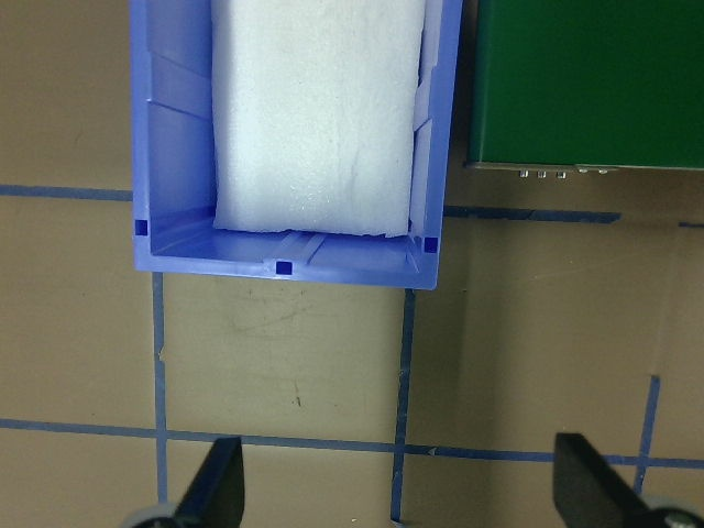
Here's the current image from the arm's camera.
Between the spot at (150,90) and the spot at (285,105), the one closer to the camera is the spot at (150,90).
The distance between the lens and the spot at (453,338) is 0.486 metres.
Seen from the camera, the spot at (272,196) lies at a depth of 0.432 metres.
